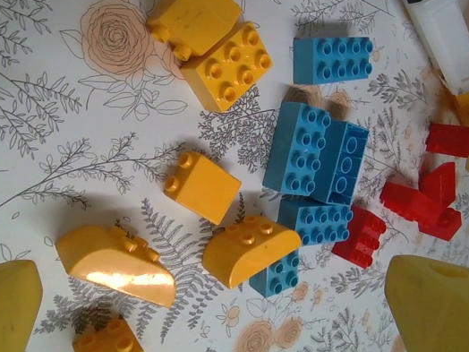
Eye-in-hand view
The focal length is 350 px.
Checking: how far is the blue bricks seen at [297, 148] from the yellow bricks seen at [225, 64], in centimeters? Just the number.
8.4

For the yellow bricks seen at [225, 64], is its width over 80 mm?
Nope

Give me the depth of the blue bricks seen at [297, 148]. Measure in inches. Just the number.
9.6

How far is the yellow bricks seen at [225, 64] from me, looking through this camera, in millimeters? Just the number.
199

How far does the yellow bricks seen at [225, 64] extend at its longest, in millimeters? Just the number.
51

